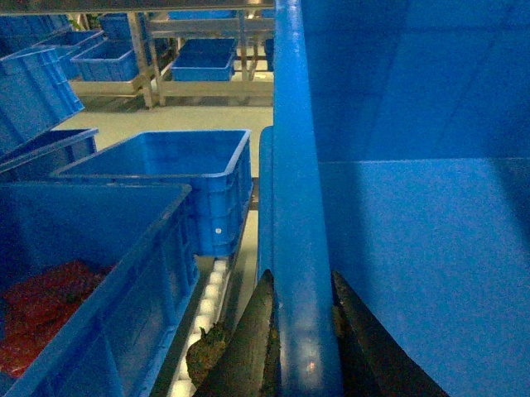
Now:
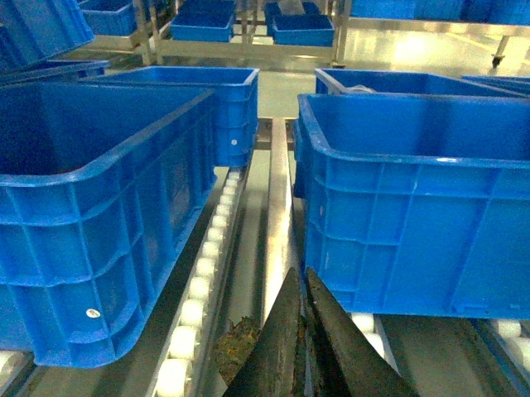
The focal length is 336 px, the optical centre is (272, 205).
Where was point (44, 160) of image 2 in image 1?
[16, 263]
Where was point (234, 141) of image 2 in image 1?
[218, 230]
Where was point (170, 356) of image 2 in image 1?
out of view
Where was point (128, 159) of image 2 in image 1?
[42, 386]
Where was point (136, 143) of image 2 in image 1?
[53, 361]
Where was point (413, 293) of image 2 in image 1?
out of view
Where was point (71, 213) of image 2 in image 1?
out of view
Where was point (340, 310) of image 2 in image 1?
on the gripper
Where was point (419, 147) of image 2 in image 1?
hidden
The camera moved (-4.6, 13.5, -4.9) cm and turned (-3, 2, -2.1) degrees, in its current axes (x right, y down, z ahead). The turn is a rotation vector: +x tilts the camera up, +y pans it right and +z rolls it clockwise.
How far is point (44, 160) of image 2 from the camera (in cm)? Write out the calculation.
Match in image 1: (16, 263)
Lens distortion: small
With the camera's turn undone = (16, 263) rotated by (3, -2, 2.1) degrees = (-3, 237)
Parallax in y = 237 - 160 = 77 px
Pixels from centre = 237 - 205 = 32 px
Depth = (focal length × move down - pixels from centre × move ahead) / parallax = (336 × 13.5 - 32 × (-4.9)) / 77 = (4536 - (-156.8)) / 77 = 4692.8 / 77 = 60.9 cm
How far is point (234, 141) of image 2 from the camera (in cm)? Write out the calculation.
Match in image 1: (218, 230)
Lens distortion: small
With the camera's turn undone = (218, 230) rotated by (3, -2, 2.1) degrees = (205, 210)
Parallax in y = 210 - 141 = 69 px
Pixels from centre = 210 - 205 = 5 px
Depth = (focal length × move down - pixels from centre × move ahead) / parallax = (336 × 13.5 - 5 × (-4.9)) / 69 = (4536 - (-24.5)) / 69 = 4560.5 / 69 = 66.1 cm
